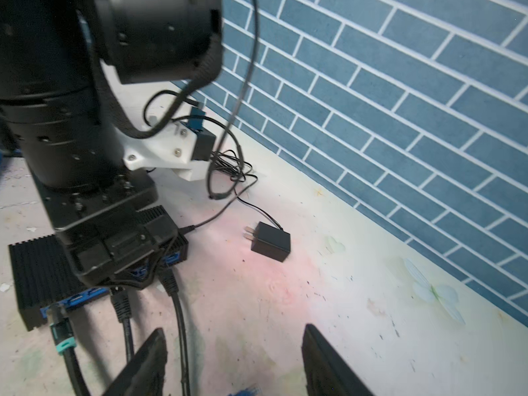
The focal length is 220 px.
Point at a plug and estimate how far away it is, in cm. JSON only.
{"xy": [271, 240], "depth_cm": 30.4}
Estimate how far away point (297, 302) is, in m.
0.284
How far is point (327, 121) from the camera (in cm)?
48.2
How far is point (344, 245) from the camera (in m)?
0.394
